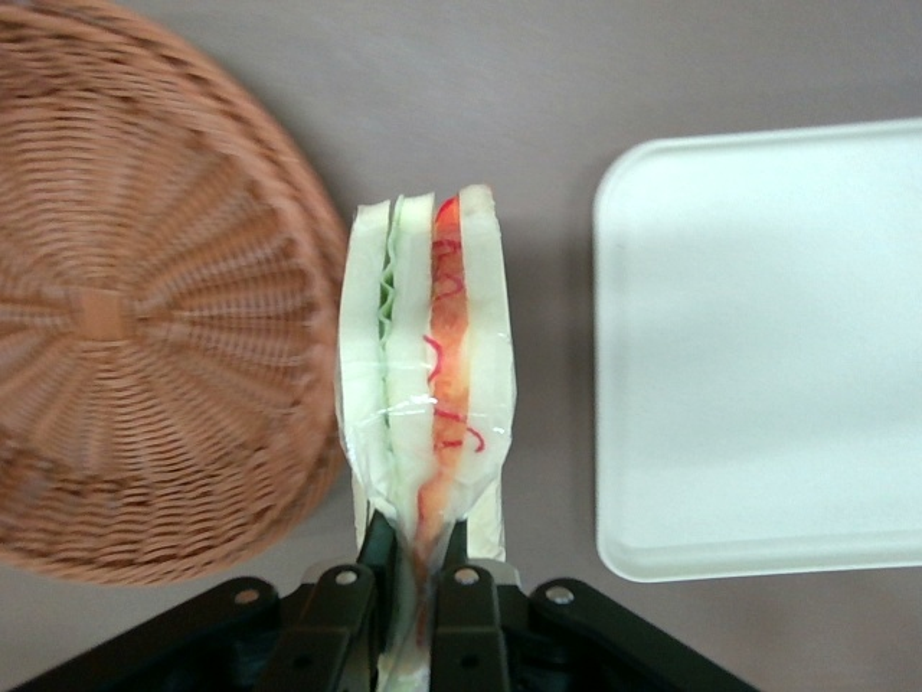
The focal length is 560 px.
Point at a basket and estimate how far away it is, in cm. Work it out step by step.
Location: (131, 290)
Edge pixels: (173, 35), (173, 580)
Apparent size = 580 - 35 = 545 px
Actual size ≈ 26.9 cm
Depth = focal length · actual size / apparent size = 560 · 26.9 / 545 = 27.6 cm
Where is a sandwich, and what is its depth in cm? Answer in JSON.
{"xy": [427, 375], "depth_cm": 14.7}
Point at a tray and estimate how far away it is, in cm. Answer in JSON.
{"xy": [762, 345], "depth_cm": 31.7}
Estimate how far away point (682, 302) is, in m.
0.310
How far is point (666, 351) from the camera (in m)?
0.319
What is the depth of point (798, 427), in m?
0.334
